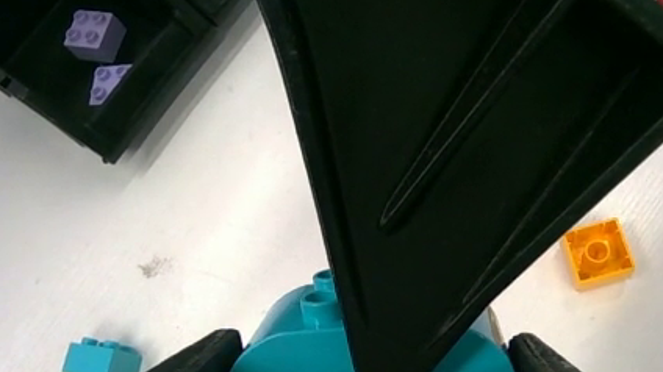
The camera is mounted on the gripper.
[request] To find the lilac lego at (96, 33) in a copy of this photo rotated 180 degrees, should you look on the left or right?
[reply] right
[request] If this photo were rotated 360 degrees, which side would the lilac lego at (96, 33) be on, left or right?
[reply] left
